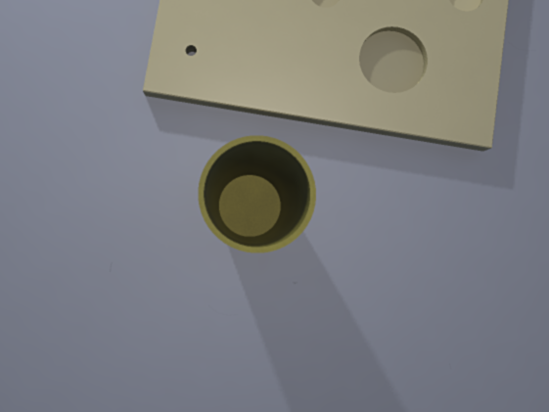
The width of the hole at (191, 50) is 0.6 cm.
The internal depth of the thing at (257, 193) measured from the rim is 7.1 cm.
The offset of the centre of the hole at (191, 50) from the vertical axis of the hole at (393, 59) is 10.8 cm.
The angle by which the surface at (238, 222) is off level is 0°.
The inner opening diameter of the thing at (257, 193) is 4.3 cm.
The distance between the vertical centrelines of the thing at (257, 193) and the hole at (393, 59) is 10.9 cm.
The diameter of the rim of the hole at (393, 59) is 3.7 cm.
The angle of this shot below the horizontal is 84°.
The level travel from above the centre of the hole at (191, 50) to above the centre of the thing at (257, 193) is 8.8 cm.
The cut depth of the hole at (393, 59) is 0.6 cm.
